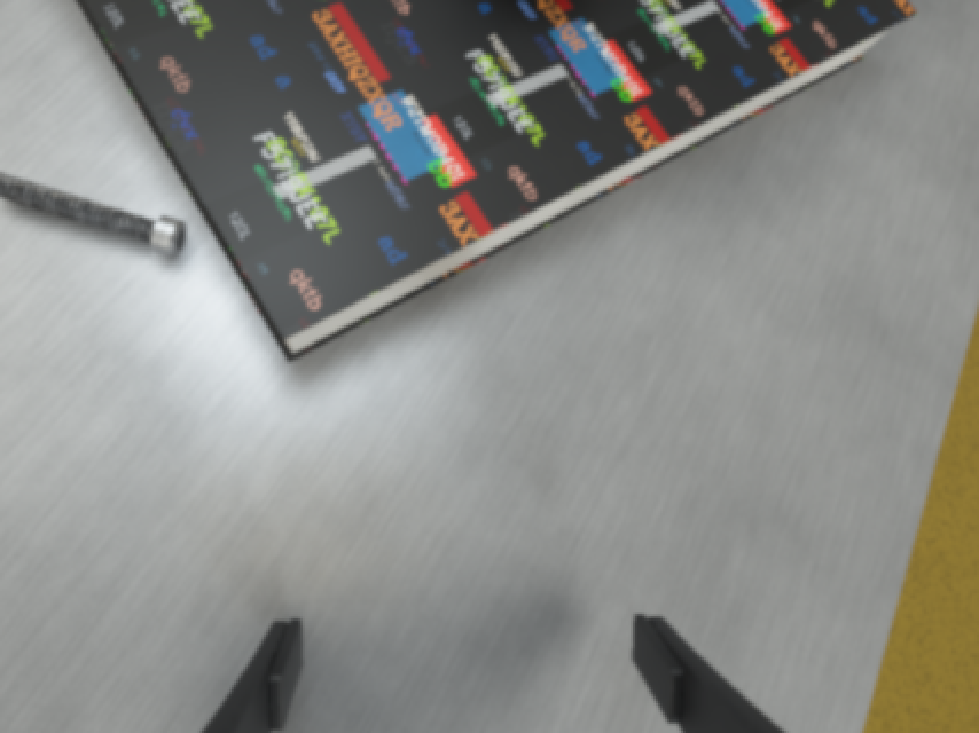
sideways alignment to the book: left 1cm
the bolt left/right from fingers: left 9cm
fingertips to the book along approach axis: 5cm
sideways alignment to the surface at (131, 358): left 8cm
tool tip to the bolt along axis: 3cm
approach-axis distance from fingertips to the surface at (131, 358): 2cm
